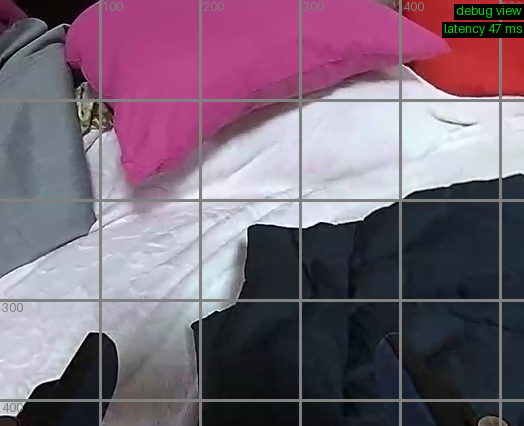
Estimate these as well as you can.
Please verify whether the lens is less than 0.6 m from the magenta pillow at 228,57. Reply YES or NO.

YES

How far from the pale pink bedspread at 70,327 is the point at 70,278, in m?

0.069

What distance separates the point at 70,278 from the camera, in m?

0.395

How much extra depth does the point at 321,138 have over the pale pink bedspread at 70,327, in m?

0.146

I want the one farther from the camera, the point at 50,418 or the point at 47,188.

point at 47,188

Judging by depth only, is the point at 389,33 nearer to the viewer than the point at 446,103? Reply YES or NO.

YES

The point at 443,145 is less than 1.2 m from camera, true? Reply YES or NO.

YES

